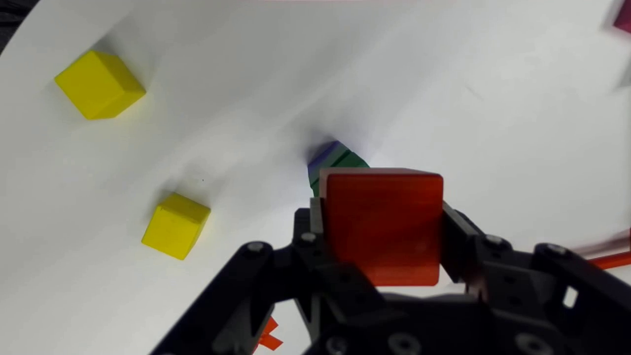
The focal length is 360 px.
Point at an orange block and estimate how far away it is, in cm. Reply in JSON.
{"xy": [385, 227], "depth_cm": 15.3}
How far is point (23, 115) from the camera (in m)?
0.392
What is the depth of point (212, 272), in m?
0.440
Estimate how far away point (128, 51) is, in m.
0.381
